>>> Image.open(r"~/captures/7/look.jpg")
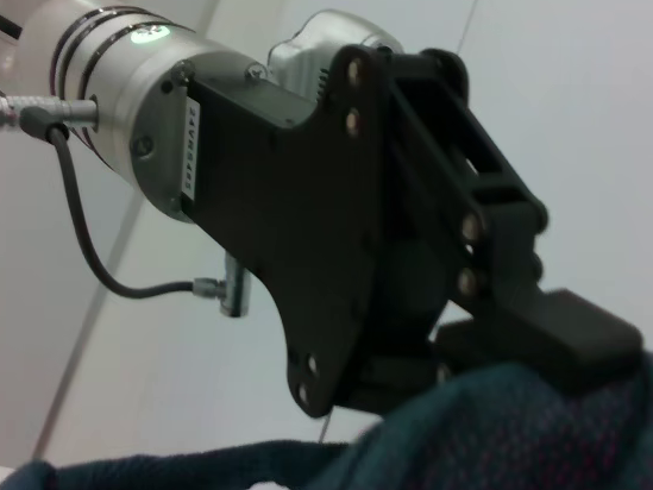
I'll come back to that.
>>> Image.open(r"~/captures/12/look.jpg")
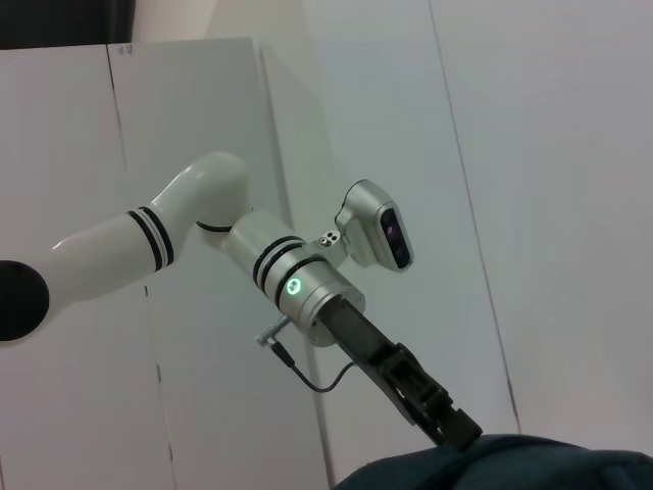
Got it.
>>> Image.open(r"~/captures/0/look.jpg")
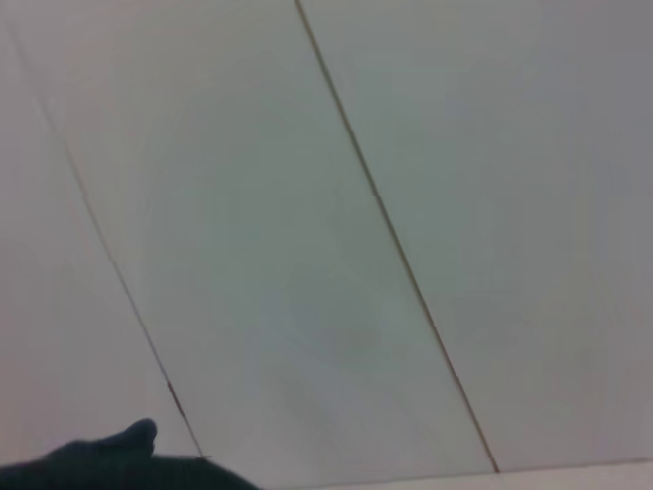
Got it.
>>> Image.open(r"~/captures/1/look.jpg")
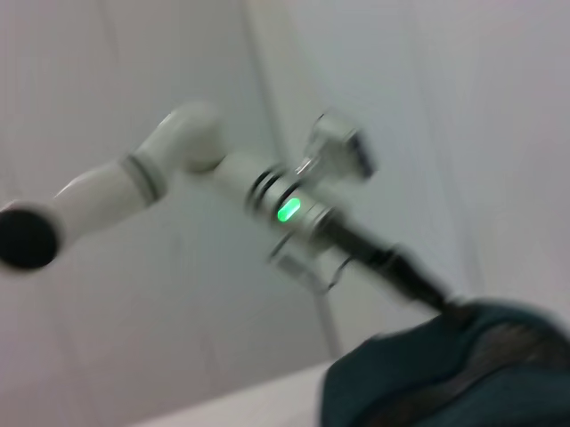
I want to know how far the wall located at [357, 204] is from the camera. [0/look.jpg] 469 millimeters.
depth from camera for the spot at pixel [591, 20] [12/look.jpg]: 565 millimeters.
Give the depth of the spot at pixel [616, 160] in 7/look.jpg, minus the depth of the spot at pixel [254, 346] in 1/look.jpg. -627 millimeters.
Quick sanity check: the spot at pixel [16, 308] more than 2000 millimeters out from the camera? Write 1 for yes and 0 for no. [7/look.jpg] 0
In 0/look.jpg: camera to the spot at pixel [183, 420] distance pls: 677 millimeters.
